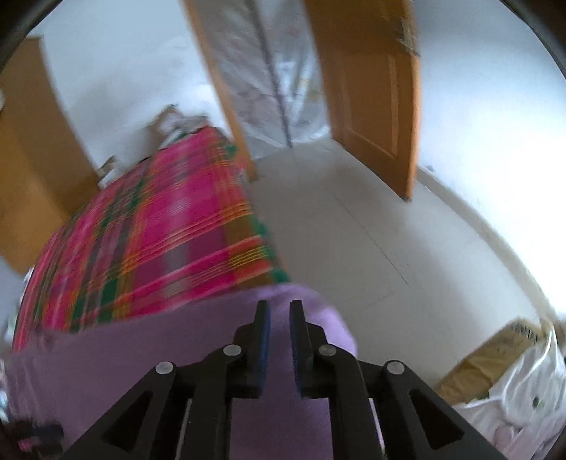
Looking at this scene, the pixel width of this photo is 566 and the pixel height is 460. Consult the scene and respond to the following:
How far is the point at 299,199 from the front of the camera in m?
1.369

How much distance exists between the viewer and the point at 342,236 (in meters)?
1.096

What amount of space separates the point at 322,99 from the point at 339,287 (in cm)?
160.0

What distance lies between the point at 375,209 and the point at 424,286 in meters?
0.527

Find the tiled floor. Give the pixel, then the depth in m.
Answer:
(355,230), 1.101 m

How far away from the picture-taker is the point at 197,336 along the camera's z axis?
125 millimetres

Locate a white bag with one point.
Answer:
[517, 392]

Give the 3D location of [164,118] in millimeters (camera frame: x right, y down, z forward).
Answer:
(-674, -660, 1034)

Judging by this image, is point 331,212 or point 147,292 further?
point 331,212

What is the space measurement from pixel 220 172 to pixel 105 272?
22.0cm

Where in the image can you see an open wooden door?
(373, 89)

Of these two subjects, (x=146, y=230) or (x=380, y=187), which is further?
(x=380, y=187)

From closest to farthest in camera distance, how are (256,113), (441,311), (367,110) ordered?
(441,311) < (367,110) < (256,113)

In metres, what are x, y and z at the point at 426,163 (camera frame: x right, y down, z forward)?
(0.908, -0.444, 1.155)

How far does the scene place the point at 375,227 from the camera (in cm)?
108.4

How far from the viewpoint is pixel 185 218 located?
252mm

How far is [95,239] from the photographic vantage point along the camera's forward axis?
30.3 centimetres

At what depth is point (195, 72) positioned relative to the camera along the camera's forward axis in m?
1.020

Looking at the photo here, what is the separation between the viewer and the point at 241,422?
8.4 centimetres

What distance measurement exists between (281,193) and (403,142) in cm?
82.8
